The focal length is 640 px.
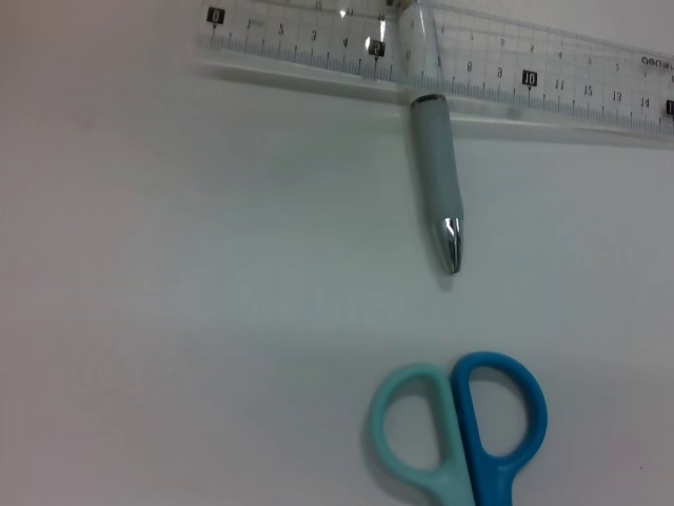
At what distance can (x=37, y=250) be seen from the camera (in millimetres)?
202

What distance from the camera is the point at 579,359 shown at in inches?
7.91

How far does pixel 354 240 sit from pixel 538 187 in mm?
63

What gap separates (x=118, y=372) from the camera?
0.643ft

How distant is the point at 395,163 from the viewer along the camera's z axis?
8.30 inches

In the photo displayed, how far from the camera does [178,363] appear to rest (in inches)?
7.76

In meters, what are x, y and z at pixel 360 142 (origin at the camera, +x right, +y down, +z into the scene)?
(0.010, -0.037, 0.212)

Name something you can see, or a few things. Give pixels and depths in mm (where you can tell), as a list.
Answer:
- blue scissors (460, 427): 192 mm
- clear ruler (317, 54)
- silver pen (434, 170): 204 mm

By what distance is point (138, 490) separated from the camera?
7.48 inches

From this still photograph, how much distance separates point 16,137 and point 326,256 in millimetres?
107

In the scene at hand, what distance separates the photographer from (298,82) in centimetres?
21.5

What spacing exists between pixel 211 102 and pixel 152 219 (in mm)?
44

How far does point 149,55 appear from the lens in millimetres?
215

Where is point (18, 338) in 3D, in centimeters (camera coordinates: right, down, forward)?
(-9.5, 2.5, 19.7)

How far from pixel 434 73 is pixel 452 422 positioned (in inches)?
4.33
